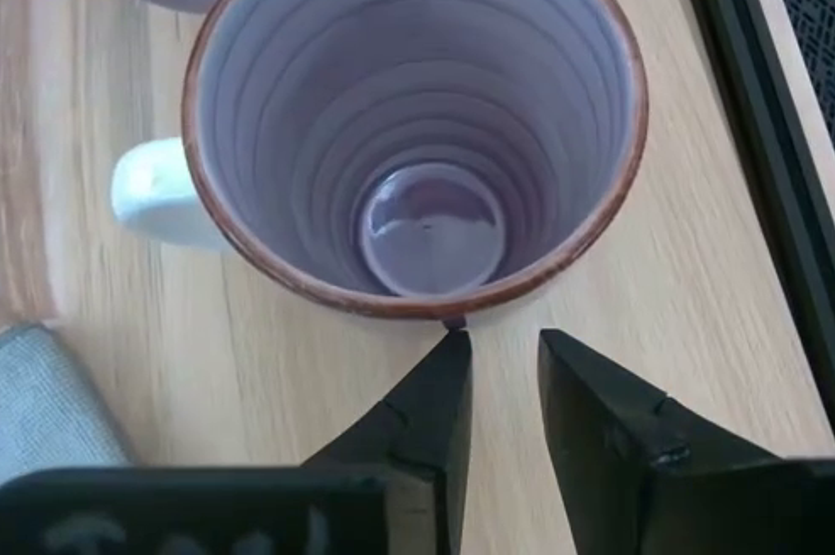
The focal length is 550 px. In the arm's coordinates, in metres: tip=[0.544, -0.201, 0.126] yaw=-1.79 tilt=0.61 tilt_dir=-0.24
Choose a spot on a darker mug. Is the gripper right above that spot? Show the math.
Darker mug: pixel (414, 117)
Going straight down, the gripper lands at: (476, 370)
Offset right in the image ≈ -0.021 m
Offset up in the image ≈ 0.062 m
Image right, in the arm's axes = (cos(yaw), sin(yaw)) = (cos(-1.79), sin(-1.79)) = (-0.217, -0.976)
Image up, in the arm's axes = (-sin(yaw), cos(yaw)) = (0.976, -0.217)
Move = offset right × image right + offset up × image up = -0.021 × (-0.217, -0.976) + 0.062 × (0.976, -0.217) = (0.065, 0.007) m
New position = tip + move = (0.544, -0.201) + (0.065, 0.007) = (0.609, -0.194) m
Distance to move = √(0.065² + 0.007²) = 0.065 m
Lined up (within 0.02 m)? 0.065 ≥ 0.02, so no
